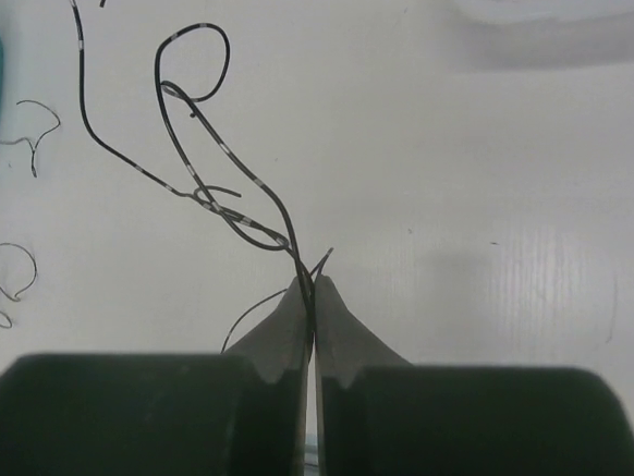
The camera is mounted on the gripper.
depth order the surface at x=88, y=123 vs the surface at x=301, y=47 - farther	The surface at x=88, y=123.
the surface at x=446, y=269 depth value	14.1 inches.
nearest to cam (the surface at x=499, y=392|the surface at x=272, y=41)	The surface at x=499, y=392.
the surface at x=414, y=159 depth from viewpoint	14.7 inches.
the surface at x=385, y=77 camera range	15.1 inches.
